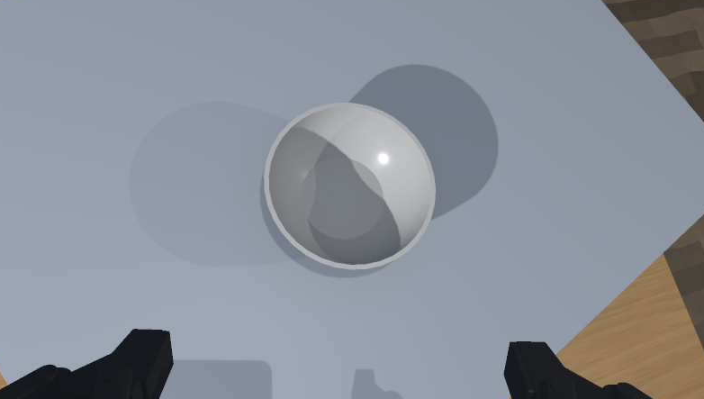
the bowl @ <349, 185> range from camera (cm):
40
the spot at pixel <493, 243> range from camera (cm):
41
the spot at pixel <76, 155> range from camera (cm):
37
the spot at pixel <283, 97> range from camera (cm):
41
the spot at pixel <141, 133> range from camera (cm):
38
